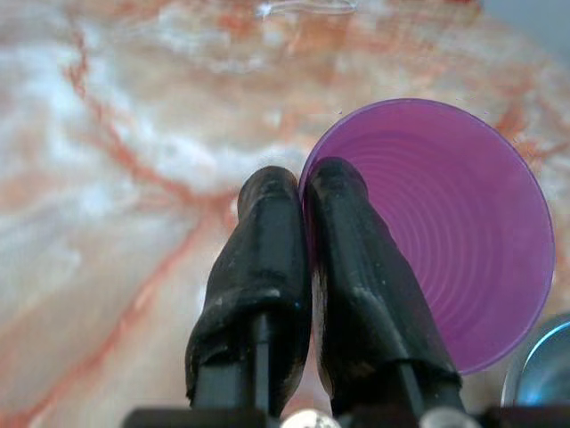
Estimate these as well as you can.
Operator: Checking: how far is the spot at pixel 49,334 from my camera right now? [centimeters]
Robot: ~16.4cm.
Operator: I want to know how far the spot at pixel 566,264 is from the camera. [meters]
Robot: ~0.245m.
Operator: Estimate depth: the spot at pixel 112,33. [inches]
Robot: ~15.0in.
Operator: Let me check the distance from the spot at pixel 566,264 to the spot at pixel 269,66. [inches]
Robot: ~12.6in.
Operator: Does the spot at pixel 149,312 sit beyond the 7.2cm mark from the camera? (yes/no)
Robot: Yes.
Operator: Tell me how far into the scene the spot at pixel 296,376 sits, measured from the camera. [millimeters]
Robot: ~72mm.
